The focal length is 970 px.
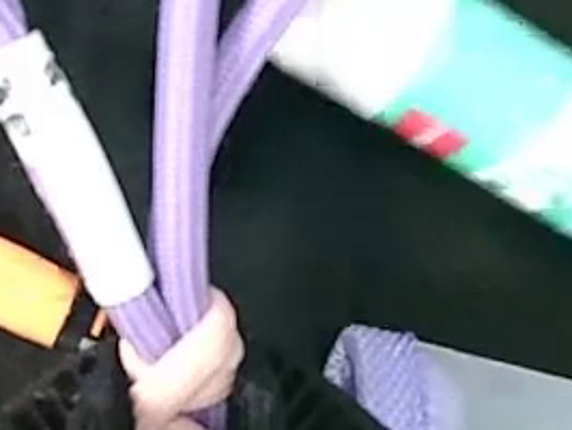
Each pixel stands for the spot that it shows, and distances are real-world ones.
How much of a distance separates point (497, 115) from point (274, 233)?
0.04m

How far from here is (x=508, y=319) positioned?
16.2 cm

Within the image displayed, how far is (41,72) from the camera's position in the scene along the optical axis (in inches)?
4.21

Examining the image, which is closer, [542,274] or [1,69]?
[1,69]

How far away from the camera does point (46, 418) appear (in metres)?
0.11

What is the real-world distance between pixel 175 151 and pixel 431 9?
0.130ft

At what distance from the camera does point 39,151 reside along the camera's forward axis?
0.356ft

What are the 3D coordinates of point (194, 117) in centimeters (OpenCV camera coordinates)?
(-1.1, -1.1, 11.4)

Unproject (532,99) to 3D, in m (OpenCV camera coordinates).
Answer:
(0.032, -0.015, 0.131)

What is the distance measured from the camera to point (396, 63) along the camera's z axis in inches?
5.08

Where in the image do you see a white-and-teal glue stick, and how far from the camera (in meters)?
(549,151), 0.133 meters

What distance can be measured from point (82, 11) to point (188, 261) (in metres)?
0.05

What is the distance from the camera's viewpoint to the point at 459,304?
161mm

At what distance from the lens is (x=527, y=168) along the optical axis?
13.5 cm

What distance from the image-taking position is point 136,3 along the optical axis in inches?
5.65

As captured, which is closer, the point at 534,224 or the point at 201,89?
the point at 201,89
